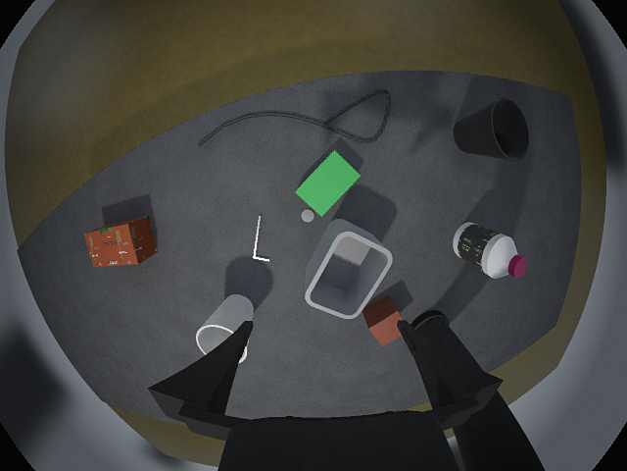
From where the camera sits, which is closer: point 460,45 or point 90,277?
point 90,277

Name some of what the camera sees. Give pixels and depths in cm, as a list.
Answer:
- bin (345, 270): 34.5 cm
- cup (226, 320): 27.3 cm
- bottle (488, 251): 25.1 cm
- coin (308, 215): 32.2 cm
- hex key (257, 239): 32.7 cm
- block (327, 183): 28.0 cm

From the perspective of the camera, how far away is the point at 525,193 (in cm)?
31.9

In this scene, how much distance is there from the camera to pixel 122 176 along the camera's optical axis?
0.295m

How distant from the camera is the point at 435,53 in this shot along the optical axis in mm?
1000

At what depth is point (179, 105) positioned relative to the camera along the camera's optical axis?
1.068 m

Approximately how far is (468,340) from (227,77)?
1597mm

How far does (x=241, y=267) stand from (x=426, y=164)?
0.330 meters

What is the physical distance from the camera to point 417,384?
0.440 metres

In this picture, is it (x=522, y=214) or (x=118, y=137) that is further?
(x=118, y=137)

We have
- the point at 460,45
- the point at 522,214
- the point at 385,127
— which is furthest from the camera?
the point at 460,45

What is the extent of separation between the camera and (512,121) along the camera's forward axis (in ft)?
0.682

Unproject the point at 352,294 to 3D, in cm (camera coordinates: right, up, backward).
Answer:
(5.7, -8.7, -32.1)

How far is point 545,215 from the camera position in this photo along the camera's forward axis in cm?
33.3

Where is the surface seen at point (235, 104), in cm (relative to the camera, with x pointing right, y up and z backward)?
(-11.3, 18.9, -27.7)

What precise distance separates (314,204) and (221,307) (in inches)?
7.98

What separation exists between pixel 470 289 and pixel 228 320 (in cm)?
43.9

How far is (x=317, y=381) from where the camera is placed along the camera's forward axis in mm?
418
